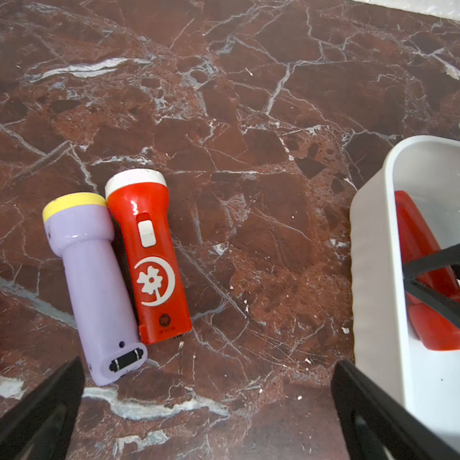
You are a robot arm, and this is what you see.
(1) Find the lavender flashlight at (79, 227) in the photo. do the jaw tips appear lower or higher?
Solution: Lower.
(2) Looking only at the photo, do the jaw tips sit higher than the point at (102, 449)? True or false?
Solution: True.
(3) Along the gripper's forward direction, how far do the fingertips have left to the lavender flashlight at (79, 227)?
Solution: About 4in.
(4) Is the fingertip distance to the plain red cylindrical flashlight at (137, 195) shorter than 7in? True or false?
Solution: true
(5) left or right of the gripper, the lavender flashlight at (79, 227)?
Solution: Left.
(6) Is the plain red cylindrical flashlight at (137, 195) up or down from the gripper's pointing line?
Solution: Up.
